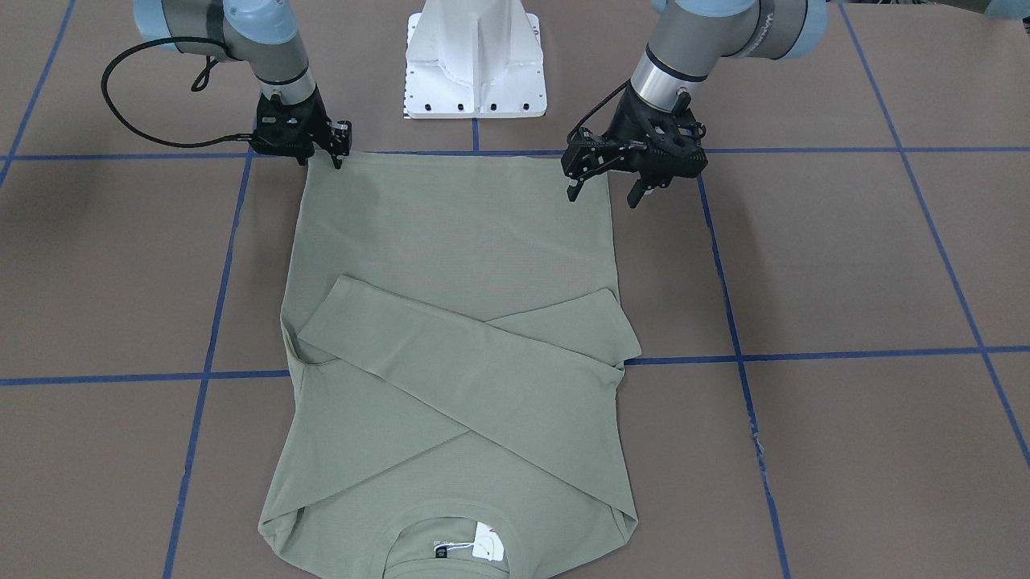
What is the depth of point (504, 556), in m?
0.72
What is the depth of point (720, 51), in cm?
56.7
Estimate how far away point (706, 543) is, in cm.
74.7
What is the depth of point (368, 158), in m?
0.97
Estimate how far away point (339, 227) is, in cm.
91.4
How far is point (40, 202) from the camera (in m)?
0.92
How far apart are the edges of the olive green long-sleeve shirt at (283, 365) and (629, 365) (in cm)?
51.0
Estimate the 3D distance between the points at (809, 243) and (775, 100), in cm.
31.5
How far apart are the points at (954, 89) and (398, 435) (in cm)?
126.9
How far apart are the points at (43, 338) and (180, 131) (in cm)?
40.7
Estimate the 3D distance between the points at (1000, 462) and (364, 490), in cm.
91.3
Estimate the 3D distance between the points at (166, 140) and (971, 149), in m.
1.49
